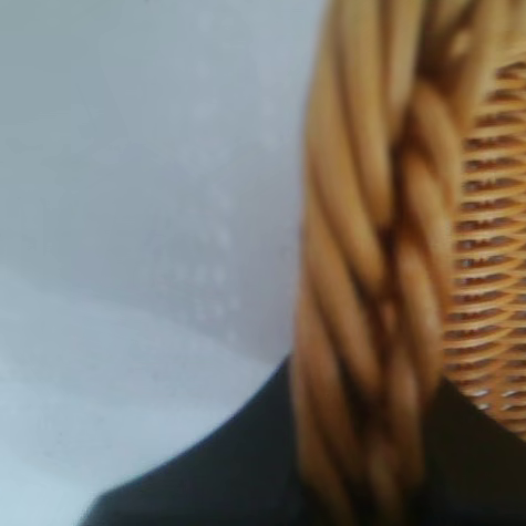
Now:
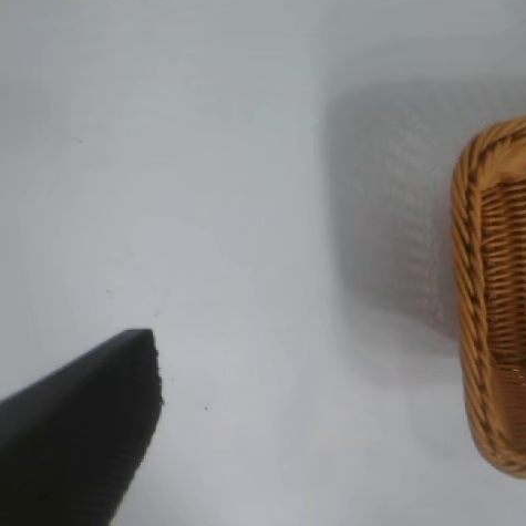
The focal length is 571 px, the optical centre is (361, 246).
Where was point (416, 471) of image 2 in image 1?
out of view
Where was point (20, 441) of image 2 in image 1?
on the gripper
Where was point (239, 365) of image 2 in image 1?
out of view
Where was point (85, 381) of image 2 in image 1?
on the gripper
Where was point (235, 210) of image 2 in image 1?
out of view
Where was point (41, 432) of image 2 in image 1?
on the gripper
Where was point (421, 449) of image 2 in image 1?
out of view
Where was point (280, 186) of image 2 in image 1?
out of view
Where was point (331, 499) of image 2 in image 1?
out of view
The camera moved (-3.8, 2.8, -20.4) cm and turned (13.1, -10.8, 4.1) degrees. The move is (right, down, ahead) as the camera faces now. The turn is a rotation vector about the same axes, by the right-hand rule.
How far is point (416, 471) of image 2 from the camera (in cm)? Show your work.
In image 1: out of view, so can't triangulate
Depth ≈ 39.1 cm
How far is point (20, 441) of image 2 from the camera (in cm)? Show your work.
In image 1: it moves with the camera, so can't triangulate
Depth ≈ 7.6 cm
